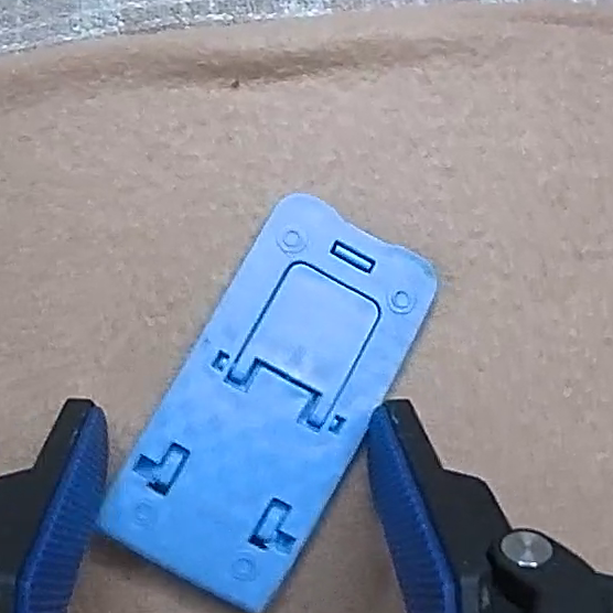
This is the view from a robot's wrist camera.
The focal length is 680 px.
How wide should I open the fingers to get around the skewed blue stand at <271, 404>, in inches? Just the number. 1.4
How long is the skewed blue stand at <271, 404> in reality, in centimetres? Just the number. 7.6
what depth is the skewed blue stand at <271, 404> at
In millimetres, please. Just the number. 125
